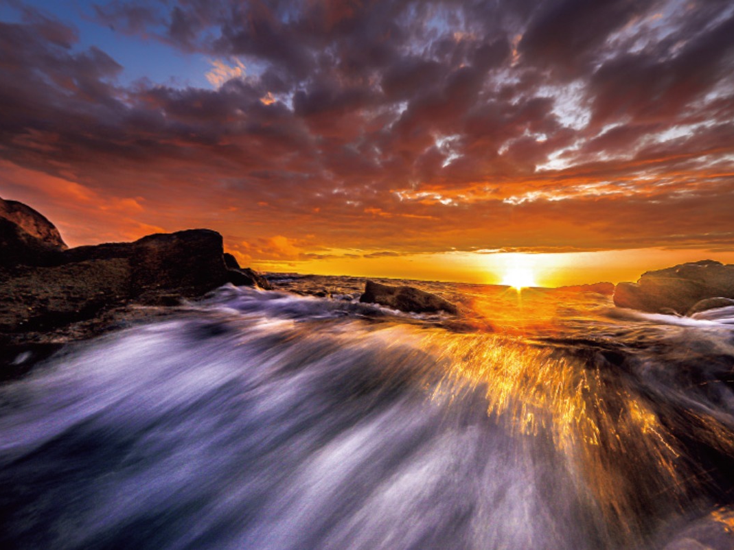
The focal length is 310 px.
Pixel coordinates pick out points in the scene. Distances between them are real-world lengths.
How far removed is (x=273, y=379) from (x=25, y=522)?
1.76 meters

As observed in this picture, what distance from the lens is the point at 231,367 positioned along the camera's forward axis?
11.3ft

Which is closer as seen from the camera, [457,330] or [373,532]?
[373,532]

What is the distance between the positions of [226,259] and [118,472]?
604cm

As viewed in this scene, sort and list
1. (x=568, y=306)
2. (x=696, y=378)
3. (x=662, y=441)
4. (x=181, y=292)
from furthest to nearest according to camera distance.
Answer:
1. (x=568, y=306)
2. (x=181, y=292)
3. (x=696, y=378)
4. (x=662, y=441)

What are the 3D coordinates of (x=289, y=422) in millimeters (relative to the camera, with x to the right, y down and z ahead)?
(-624, 1201, 2506)

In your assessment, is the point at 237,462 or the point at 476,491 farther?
the point at 237,462

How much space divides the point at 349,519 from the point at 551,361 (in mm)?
2355

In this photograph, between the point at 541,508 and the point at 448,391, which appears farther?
the point at 448,391

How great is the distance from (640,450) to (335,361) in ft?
8.30

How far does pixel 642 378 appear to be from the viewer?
8.62ft

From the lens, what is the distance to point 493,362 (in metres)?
3.01

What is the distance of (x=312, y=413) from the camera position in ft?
8.51

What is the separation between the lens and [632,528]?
142 cm

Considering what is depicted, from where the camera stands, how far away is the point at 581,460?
177 cm

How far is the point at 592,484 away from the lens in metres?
1.62

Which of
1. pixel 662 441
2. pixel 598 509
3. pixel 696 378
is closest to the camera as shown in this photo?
pixel 598 509

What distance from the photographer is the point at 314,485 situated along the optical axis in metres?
1.88

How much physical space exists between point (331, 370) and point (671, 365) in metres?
3.21

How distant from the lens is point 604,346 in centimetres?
348

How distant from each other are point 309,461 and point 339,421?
17.5 inches

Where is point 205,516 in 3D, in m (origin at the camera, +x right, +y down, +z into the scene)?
(-0.91, 1.36, 1.76)

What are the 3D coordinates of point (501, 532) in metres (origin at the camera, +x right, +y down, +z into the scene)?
(0.64, 1.23, 1.45)
